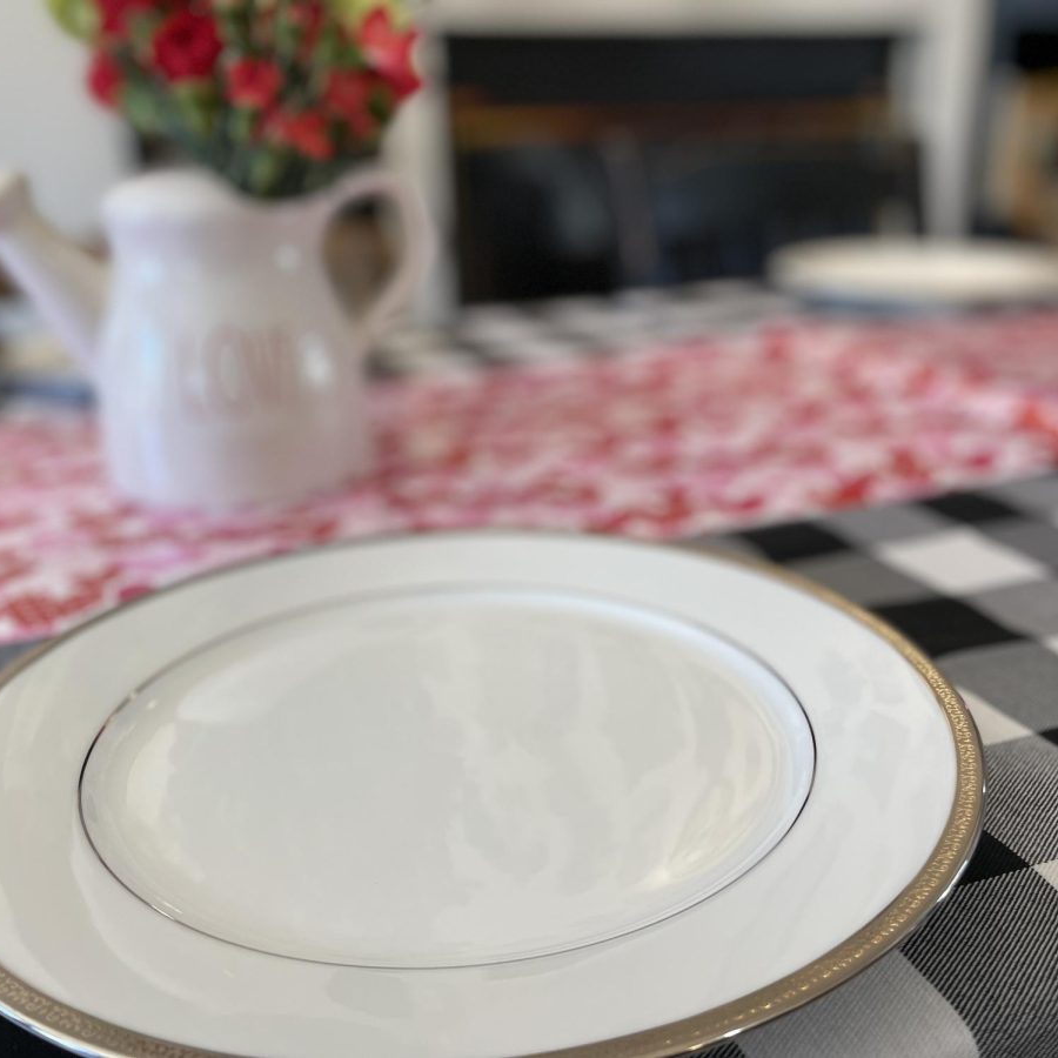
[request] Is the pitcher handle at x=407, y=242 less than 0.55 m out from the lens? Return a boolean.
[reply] false
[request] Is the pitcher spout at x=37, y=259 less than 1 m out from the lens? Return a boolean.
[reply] true
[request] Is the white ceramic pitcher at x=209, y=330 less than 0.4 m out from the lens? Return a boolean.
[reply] false
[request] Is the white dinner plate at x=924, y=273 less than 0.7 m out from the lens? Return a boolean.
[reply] false
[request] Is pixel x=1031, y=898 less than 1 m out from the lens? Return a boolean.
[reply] true
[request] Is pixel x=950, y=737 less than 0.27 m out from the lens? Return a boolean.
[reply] false
